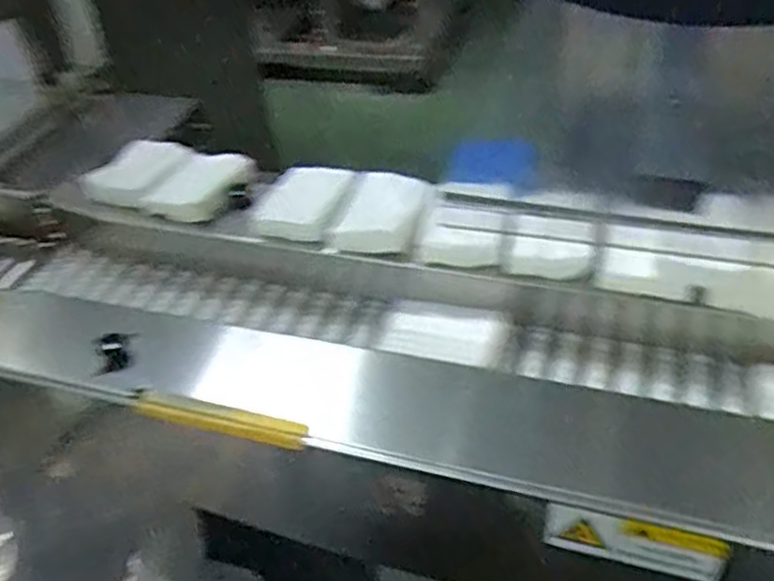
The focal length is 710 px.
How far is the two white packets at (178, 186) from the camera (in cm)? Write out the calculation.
Edge pixels: (81, 176), (228, 201)
Real size ~ 16.6 cm
Size in the image = sqrt((228 - 81)**2 + (201 - 176)**2) = 149 px
Depth = focal length * real size / size in the image = 710 * 16.6 / 149 = 79.1 cm
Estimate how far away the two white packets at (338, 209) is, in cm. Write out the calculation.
Edge pixels: (256, 205), (417, 222)
Real size ~ 16.2 cm
Size in the image = sqrt((417 - 256)**2 + (222 - 205)**2) = 162 px
Depth = focal length * real size / size in the image = 710 * 16.2 / 162 = 71.0 cm
